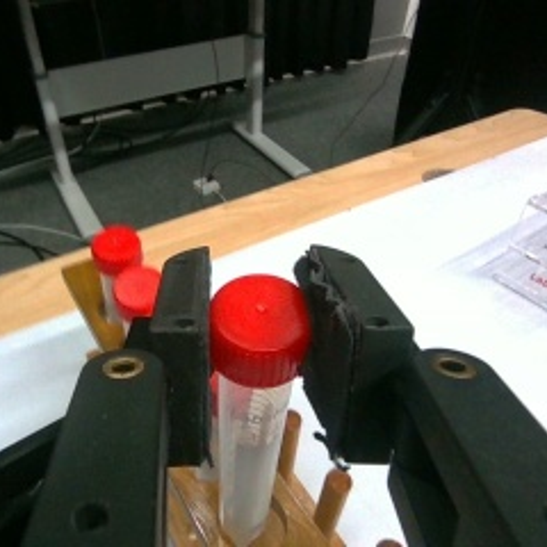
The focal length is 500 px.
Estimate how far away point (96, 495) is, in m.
0.049
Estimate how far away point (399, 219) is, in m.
0.445
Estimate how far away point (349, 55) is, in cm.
250.3
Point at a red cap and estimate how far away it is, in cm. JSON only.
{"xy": [256, 313], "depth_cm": 9.1}
